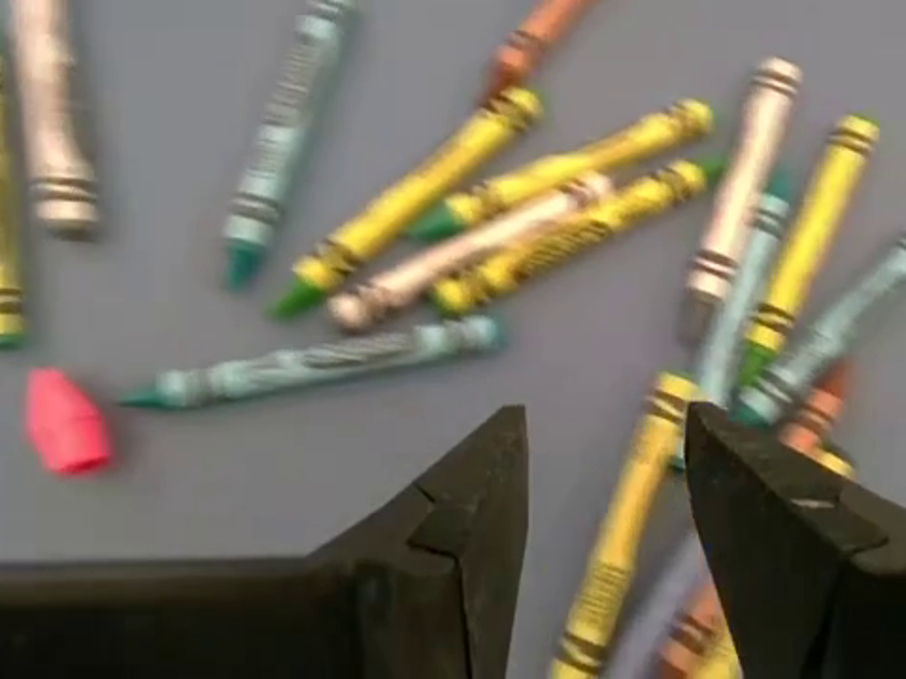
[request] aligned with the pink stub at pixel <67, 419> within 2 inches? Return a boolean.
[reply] false
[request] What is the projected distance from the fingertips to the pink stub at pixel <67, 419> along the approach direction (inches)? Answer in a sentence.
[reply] The remaining forward travel before the fingers are even with the pink stub at pixel <67, 419> is 1 inch.
